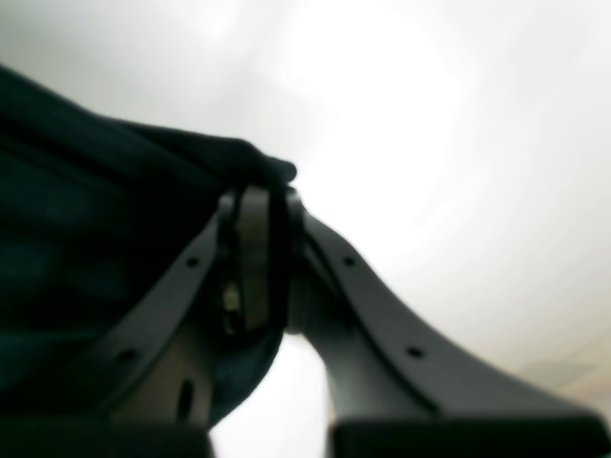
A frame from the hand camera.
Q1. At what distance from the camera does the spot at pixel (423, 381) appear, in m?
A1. About 0.054 meters

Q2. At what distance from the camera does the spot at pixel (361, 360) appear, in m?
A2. About 0.068 meters

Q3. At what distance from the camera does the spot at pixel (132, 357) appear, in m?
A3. About 0.055 meters

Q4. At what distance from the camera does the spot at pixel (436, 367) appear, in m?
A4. About 0.057 meters

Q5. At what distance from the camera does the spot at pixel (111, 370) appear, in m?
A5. About 0.051 meters

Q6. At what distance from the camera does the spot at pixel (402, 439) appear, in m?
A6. About 0.039 meters

